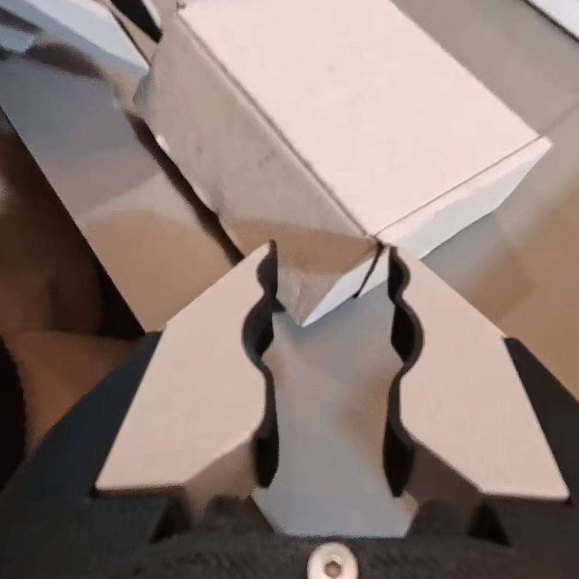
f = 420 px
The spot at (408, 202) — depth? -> Approximately 15.6 cm
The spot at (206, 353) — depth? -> Approximately 9.0 cm
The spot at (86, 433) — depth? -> Approximately 7.5 cm
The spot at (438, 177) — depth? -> Approximately 16.2 cm
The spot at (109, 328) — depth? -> Approximately 32.6 cm
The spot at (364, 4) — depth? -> Approximately 20.5 cm
